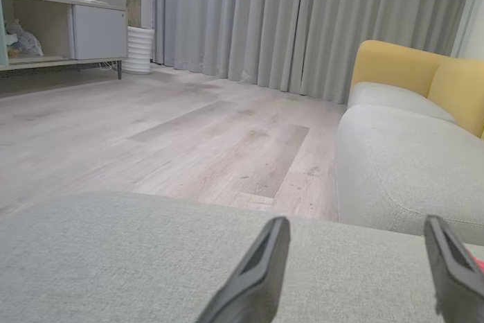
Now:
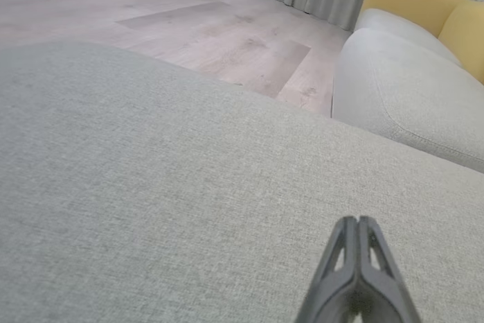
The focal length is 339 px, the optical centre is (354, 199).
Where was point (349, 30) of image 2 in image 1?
[343, 104]
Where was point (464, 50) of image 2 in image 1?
[455, 104]
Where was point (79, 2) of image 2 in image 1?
[93, 125]
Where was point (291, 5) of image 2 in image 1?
[287, 90]
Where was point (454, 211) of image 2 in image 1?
out of view
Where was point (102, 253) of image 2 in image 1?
out of view
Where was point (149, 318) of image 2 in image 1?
out of view
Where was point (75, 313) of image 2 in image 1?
out of view
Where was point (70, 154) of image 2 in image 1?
out of view
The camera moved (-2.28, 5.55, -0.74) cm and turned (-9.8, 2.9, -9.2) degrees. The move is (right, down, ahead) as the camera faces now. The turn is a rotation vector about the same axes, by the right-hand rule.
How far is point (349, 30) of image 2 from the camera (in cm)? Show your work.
Match in image 1: (343, 104)
Lens distortion: small
With the camera's turn undone = (343, 104) rotated by (9.8, -2.9, 9.2) degrees = (346, 36)
Shift in y = 36 − 30 = 6 px, too small to triangulate
Estimated depth ≈ 336.6 cm
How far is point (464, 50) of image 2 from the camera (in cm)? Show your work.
Match in image 1: (455, 104)
Lens distortion: small
With the camera's turn undone = (455, 104) rotated by (9.8, -2.9, 9.2) degrees = (461, 57)
Shift in y = 57 − 50 = 7 px, too small to triangulate
Estimated depth ≈ 194.8 cm
